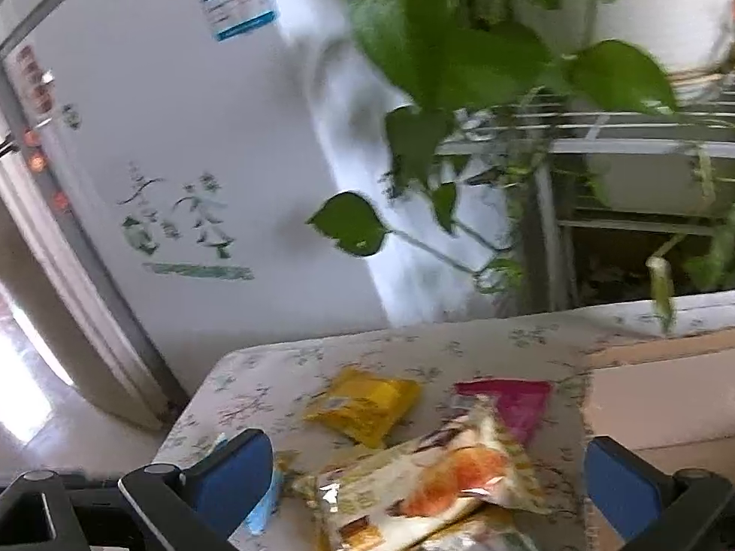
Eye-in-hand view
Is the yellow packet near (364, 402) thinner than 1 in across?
No
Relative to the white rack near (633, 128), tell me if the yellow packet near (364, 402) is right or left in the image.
left
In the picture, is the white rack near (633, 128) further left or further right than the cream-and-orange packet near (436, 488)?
right
